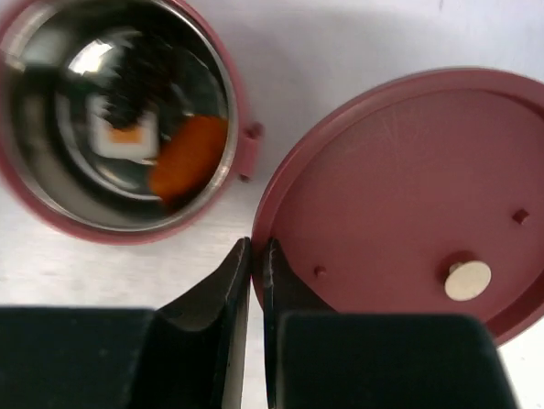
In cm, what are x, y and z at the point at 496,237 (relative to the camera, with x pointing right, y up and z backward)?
(9.5, -1.4, -14.9)

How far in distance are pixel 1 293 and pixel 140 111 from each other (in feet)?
0.650

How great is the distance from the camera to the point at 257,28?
0.246 m

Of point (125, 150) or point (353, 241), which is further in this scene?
point (125, 150)

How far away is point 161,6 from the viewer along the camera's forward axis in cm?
19.0

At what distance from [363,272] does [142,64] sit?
17.8 centimetres

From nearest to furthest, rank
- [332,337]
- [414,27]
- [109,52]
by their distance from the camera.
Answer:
[332,337] → [109,52] → [414,27]

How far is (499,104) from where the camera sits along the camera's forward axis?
0.123 m

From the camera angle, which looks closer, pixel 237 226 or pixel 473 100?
pixel 473 100

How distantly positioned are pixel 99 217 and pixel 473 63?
276 millimetres

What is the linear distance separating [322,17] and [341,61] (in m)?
0.032

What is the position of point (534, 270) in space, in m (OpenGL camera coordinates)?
(0.117, -0.030, -0.157)

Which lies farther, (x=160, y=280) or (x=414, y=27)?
(x=160, y=280)

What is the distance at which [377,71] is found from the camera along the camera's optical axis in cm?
25.3

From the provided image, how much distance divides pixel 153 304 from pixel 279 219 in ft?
0.631

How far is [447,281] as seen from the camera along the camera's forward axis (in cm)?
15.5

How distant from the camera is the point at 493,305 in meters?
0.165

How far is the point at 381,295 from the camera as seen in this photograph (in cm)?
16.1

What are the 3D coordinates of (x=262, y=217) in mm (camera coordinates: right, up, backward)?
(-4, -5, -137)

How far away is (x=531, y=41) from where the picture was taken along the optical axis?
0.250m

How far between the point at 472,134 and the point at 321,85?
0.474 ft

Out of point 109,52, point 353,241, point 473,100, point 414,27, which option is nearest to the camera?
point 473,100

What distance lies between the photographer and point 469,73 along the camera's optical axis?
0.378ft
